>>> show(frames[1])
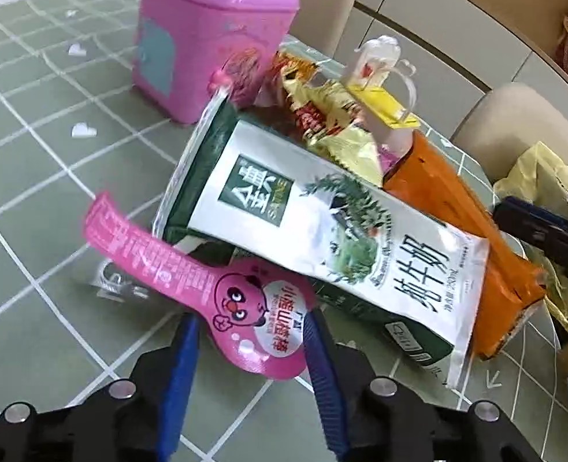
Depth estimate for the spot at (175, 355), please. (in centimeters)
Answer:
around 8.7 centimetres
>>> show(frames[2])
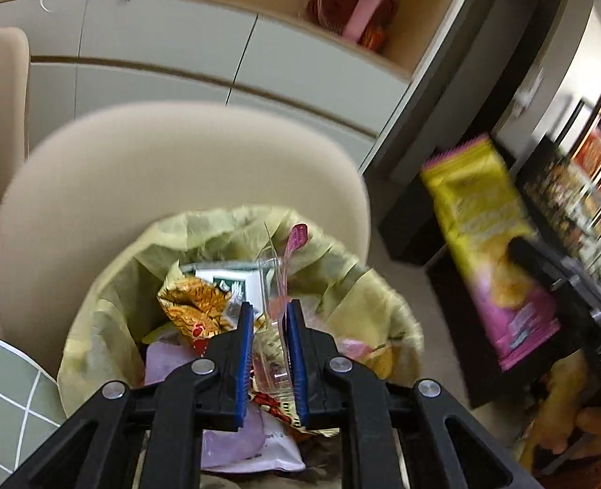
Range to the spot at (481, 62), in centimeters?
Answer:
around 176.6 centimetres
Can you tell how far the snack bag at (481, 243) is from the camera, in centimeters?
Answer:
around 13.7 centimetres
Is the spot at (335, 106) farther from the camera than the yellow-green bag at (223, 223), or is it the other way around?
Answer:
the spot at (335, 106)
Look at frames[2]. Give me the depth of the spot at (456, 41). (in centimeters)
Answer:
around 165.0 centimetres
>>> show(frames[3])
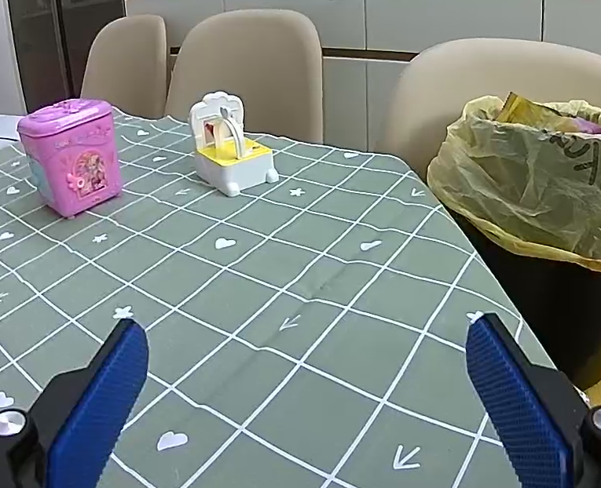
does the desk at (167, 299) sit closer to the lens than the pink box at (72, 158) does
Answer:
yes
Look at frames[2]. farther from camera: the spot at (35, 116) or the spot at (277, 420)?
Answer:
the spot at (35, 116)
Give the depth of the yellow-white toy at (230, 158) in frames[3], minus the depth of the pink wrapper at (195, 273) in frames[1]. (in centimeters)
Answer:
30.9 centimetres
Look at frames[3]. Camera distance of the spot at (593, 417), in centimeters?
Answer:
around 7.0 centimetres
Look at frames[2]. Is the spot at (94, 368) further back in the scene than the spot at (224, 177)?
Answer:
no
